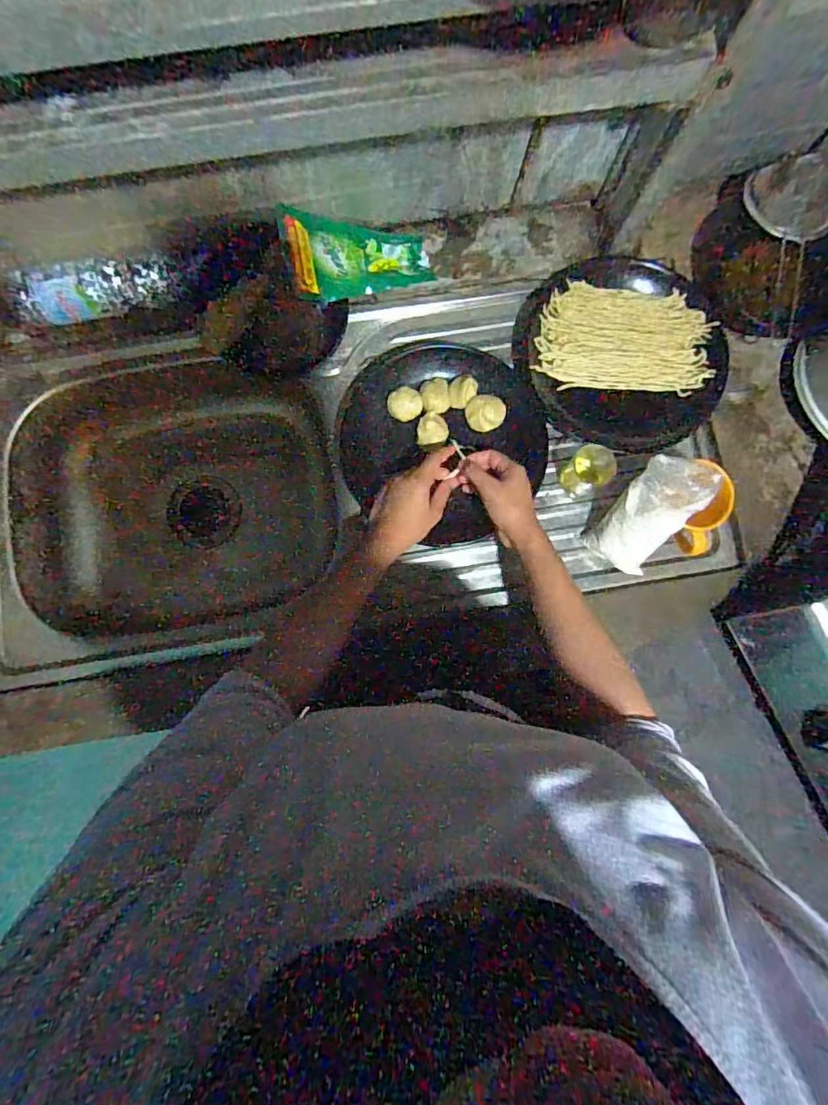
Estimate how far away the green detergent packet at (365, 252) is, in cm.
63.9
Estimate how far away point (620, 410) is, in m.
0.636
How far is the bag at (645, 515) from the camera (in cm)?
59.0
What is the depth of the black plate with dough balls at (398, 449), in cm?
63.6
